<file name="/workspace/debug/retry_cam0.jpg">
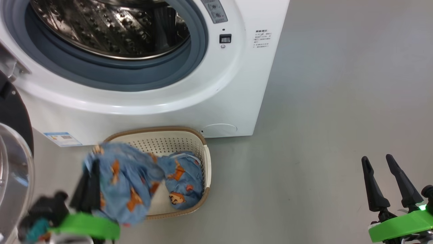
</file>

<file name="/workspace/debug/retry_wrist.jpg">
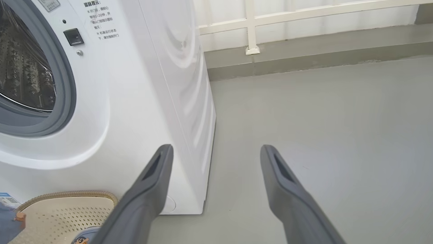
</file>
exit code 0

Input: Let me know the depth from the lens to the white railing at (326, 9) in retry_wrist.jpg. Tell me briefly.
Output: 0.951 m from the camera.
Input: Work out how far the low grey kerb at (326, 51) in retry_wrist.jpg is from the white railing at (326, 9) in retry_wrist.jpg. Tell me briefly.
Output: Around 0.179 m, point to point.
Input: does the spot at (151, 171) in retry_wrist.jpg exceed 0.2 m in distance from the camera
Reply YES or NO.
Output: NO
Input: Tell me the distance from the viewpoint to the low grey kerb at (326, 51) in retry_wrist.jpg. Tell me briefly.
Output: 0.978 m or so.
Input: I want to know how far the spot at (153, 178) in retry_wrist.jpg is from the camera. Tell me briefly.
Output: Maybe 0.080 m.
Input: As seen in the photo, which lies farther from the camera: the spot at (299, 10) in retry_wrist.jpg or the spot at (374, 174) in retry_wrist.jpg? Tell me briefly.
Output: It's the spot at (299, 10) in retry_wrist.jpg.
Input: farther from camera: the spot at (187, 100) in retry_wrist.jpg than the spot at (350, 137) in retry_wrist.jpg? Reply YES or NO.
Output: NO
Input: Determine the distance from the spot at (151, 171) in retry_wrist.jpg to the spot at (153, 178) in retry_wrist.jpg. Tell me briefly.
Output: My estimate is 0.006 m.
